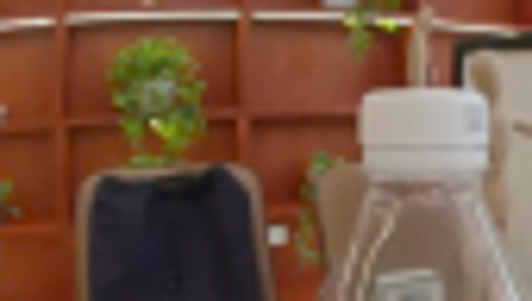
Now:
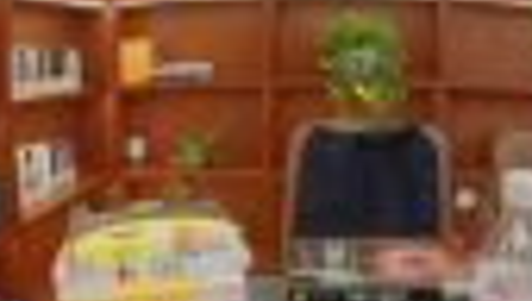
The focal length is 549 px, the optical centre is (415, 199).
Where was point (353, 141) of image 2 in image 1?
[149, 191]
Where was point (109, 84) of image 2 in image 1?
out of view
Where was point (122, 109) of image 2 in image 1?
out of view
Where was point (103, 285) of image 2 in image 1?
out of view
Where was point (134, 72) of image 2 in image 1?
out of view
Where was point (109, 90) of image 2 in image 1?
out of view
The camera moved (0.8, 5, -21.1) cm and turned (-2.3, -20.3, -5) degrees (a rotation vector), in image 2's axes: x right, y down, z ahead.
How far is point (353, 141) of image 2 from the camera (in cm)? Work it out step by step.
In image 1: (149, 191)
Lens distortion: too large to triangulate
Depth by eye ≈ 123.3 cm
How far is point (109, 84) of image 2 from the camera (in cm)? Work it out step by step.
In image 1: out of view, so can't triangulate
Depth by eye ≈ 235.8 cm
